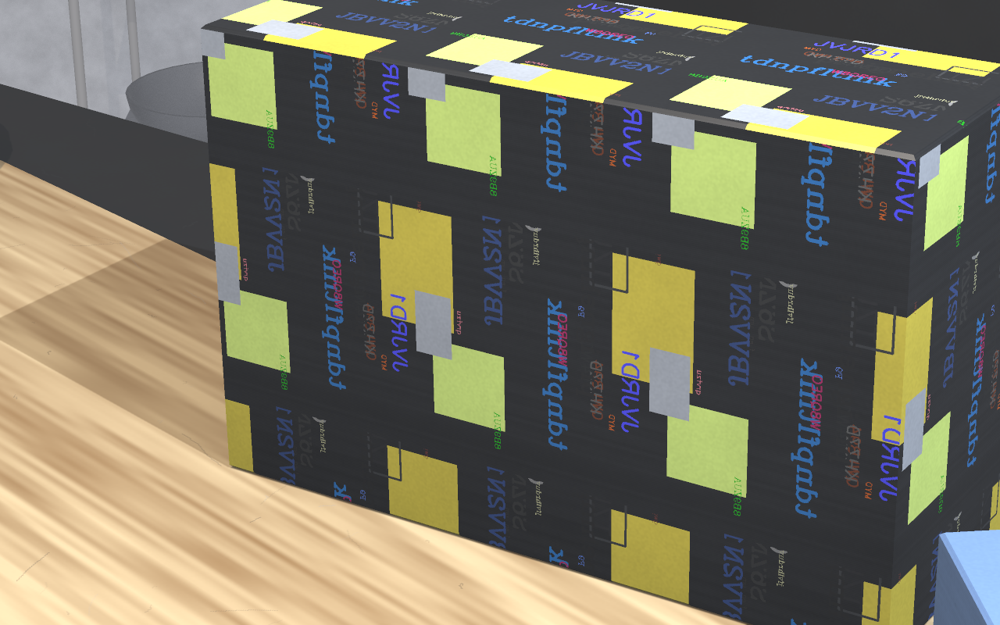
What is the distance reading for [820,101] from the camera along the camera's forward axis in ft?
1.47

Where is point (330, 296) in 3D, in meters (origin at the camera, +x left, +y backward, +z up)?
(0.036, -0.507, 0.003)

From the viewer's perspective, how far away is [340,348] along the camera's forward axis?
51.0 cm

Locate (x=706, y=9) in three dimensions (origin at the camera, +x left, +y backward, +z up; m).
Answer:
(-0.081, -0.933, 0.119)

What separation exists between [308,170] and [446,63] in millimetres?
43

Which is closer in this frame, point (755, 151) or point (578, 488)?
point (755, 151)

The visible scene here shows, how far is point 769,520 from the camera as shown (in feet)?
1.52

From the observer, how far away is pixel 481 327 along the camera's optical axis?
0.49m

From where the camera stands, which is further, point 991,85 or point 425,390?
point 425,390

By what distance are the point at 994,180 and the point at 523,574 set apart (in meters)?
0.13

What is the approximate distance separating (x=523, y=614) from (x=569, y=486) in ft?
0.09

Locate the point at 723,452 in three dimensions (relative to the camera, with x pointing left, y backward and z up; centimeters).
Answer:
(-4.4, -46.3, -2.7)

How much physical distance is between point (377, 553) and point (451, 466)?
0.02 metres

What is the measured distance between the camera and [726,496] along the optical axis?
467 millimetres

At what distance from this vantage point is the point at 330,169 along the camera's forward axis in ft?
1.62

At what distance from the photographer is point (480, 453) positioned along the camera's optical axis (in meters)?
0.50

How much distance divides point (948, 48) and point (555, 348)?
1.416 ft

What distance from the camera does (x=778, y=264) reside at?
442 millimetres

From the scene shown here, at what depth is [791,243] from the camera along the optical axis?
0.44 meters
